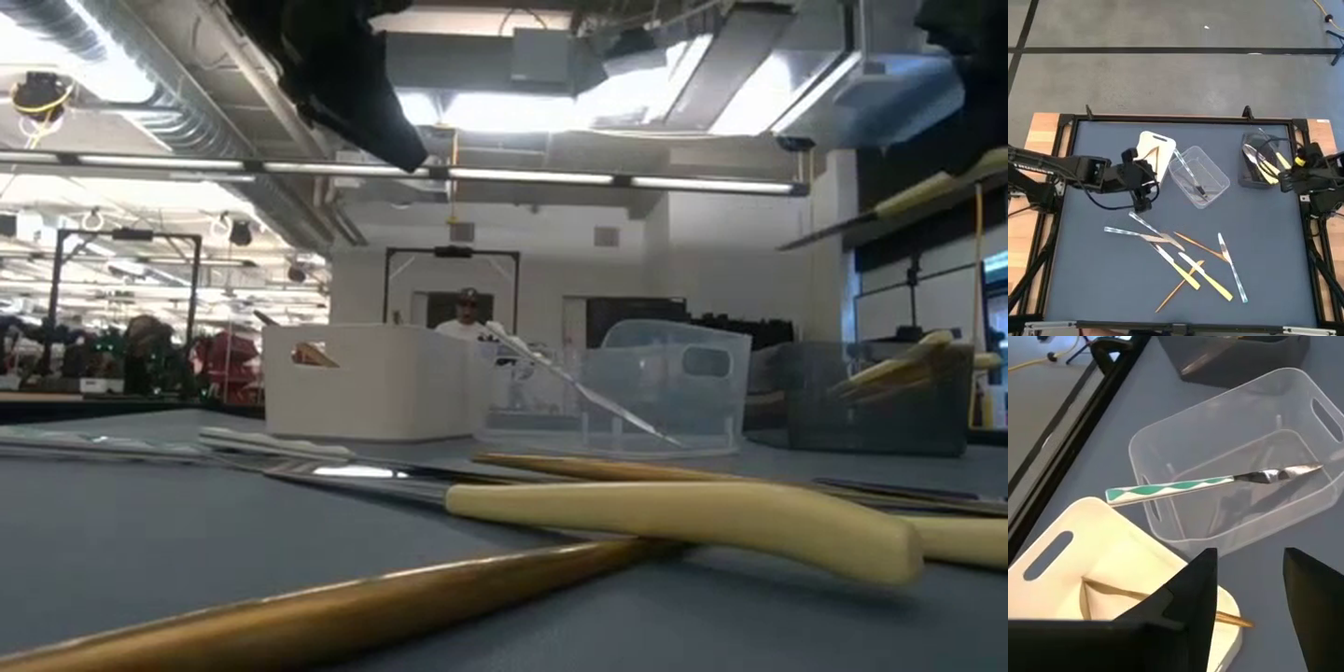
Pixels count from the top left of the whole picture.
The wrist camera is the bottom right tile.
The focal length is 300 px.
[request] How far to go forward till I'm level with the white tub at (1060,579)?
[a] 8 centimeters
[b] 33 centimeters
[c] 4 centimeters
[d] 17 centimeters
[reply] [d]
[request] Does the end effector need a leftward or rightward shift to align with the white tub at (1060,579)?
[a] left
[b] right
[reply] [a]
